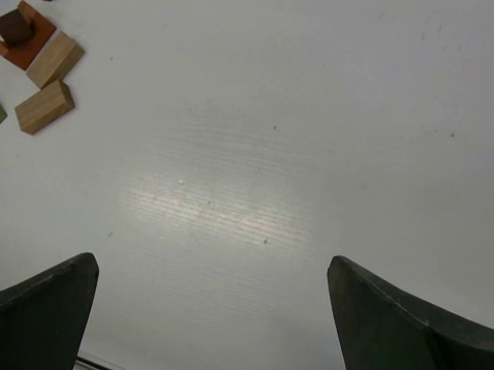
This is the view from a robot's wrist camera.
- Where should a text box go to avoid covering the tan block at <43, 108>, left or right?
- right
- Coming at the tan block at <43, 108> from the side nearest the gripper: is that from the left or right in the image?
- right
